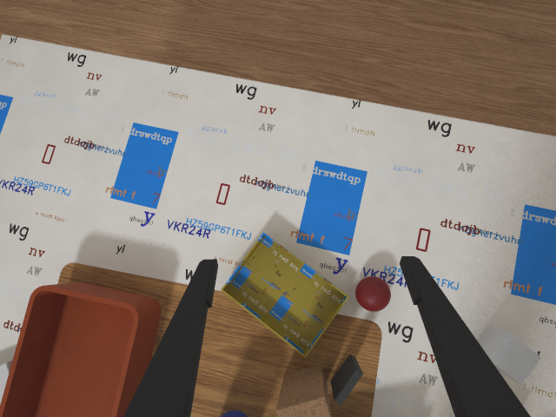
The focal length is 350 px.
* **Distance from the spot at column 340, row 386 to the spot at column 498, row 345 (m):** 0.17
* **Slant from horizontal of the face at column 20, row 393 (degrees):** 90
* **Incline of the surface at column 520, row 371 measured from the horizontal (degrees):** 0
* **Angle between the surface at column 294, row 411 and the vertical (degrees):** 90
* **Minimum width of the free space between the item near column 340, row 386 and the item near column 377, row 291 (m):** 0.06
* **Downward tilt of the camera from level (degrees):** 80
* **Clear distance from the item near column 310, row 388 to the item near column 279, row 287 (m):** 0.02
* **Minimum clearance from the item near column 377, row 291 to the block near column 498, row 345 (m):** 0.11
